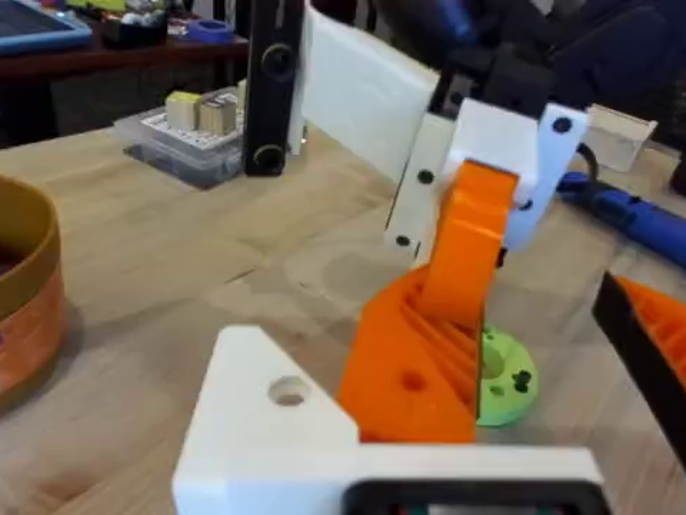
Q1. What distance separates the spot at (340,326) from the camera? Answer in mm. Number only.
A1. 401

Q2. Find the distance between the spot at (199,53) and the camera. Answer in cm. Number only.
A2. 136.3

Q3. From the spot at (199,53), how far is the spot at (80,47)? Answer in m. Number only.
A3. 0.302

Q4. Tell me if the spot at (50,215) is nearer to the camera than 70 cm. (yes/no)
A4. yes

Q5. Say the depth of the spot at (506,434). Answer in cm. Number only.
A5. 33.8

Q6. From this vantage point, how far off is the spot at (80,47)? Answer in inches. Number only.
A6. 45.0

